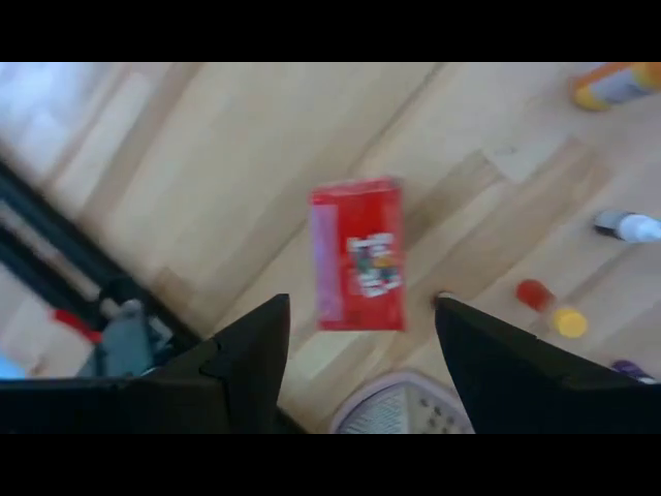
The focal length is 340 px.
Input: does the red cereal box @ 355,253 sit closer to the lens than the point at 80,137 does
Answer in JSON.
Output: {"answer": true}
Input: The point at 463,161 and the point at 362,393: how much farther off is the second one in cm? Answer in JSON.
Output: {"answer_cm": 5.1}
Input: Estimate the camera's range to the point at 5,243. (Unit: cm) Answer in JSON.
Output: {"answer_cm": 30.9}
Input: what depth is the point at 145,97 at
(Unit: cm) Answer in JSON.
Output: {"answer_cm": 27.0}
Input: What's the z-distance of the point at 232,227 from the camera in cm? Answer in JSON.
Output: {"answer_cm": 28.3}
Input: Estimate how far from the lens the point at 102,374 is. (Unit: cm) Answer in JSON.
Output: {"answer_cm": 28.0}
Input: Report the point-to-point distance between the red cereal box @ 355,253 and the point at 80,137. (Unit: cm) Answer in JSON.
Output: {"answer_cm": 28.9}
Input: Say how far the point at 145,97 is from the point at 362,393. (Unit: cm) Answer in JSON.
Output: {"answer_cm": 30.8}
